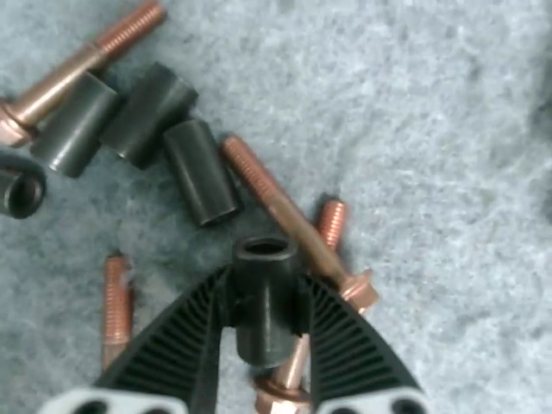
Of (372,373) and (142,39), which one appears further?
(142,39)

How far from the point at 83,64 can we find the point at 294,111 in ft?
0.25

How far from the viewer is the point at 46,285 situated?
0.14 m

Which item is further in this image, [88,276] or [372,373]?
[88,276]

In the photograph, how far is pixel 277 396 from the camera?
0.12 meters

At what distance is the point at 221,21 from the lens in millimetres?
145

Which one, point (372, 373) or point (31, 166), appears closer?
point (372, 373)

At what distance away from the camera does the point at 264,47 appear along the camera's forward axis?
0.472ft

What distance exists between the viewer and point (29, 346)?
14.0cm

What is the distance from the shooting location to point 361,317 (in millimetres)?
99

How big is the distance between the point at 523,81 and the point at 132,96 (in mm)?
138

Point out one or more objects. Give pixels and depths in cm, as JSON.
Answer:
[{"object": "long bolt", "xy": [285, 220], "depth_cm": 13.0}, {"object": "gripped sleeve", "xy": [263, 303], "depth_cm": 11.0}]

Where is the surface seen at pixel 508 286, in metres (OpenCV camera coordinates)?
(0.077, 0.027, 0.135)

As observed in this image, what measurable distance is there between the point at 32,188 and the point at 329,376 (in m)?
0.12

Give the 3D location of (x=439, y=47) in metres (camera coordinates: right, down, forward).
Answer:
(0.056, -0.058, 0.142)

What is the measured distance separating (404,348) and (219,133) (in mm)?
100

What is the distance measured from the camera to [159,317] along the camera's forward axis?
3.81 inches

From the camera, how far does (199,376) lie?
3.31 inches
